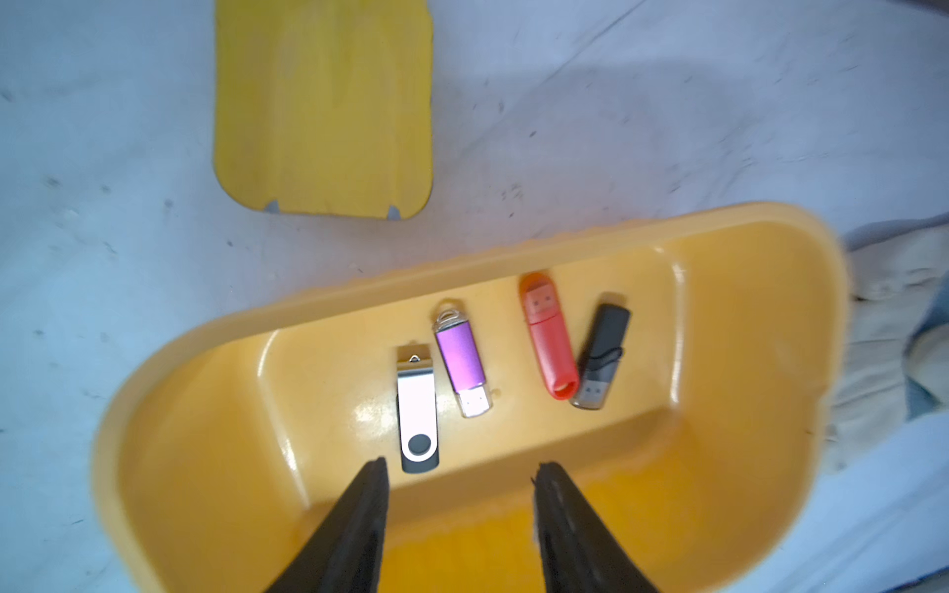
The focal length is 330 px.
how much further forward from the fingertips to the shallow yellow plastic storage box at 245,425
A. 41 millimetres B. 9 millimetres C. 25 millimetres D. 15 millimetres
A
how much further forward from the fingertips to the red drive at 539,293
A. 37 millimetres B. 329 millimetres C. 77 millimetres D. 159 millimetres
C
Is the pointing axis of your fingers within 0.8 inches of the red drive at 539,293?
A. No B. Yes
A
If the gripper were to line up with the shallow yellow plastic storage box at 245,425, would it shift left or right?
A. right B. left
B
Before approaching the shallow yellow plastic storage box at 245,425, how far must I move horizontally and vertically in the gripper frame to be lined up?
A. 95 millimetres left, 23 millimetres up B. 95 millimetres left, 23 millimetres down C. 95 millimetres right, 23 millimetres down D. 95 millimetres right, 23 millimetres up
B
